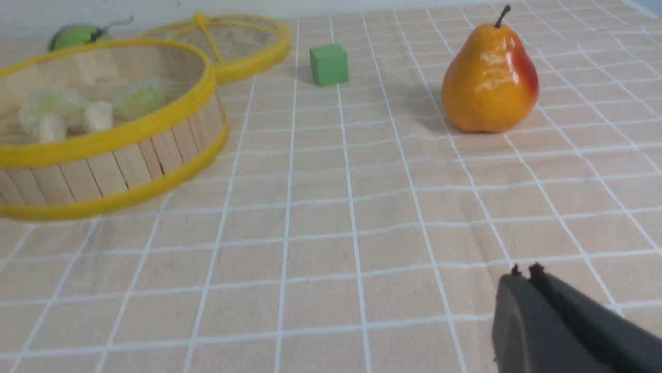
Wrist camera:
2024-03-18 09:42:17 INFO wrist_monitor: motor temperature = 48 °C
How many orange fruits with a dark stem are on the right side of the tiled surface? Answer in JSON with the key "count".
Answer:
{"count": 1}
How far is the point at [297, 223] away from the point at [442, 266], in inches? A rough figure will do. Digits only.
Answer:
4
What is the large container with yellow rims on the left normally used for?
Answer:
Holding or carrying things
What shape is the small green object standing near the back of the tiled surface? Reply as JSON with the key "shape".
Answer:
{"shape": "cube"}
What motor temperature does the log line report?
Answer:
The log line reports a motor temperature of 48 °C.
